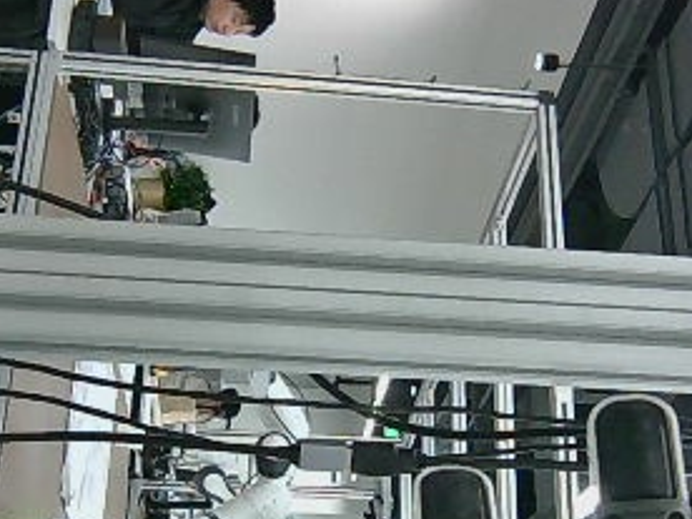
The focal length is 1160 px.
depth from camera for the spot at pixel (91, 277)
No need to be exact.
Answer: 0.56 m
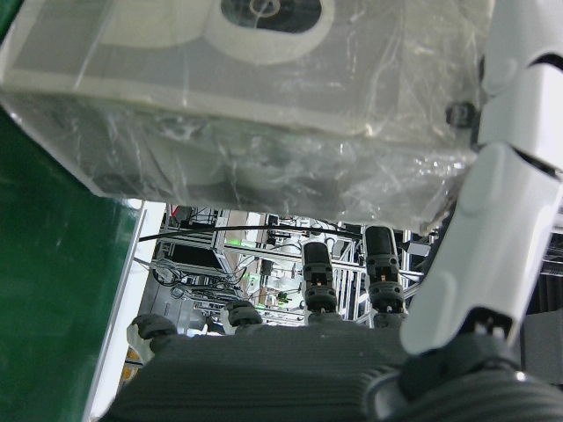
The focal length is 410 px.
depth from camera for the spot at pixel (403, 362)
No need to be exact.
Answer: 0.12 m
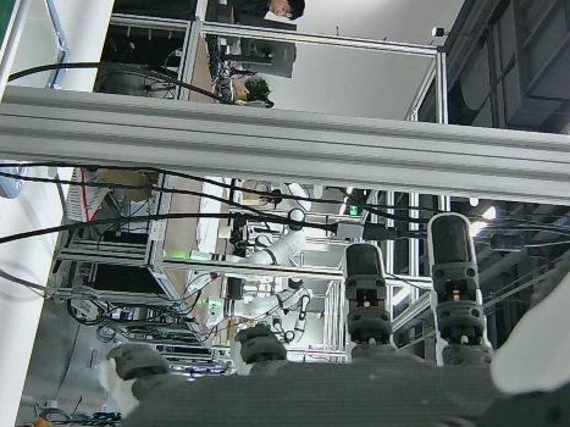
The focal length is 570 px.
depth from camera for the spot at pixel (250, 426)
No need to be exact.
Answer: 0.19 m
